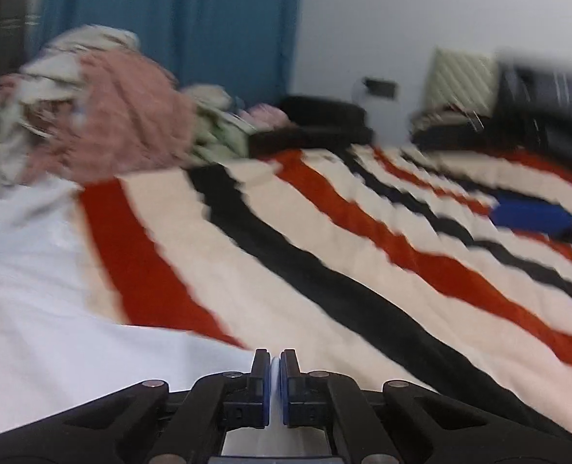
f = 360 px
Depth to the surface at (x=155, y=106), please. About 112.2 cm
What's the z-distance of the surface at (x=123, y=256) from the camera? About 40.8 cm
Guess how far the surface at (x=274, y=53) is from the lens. About 198.4 cm
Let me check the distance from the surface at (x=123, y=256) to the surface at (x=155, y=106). About 88.2 cm
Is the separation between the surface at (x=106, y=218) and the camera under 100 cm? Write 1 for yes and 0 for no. 1
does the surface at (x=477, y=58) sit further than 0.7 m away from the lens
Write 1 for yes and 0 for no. 1
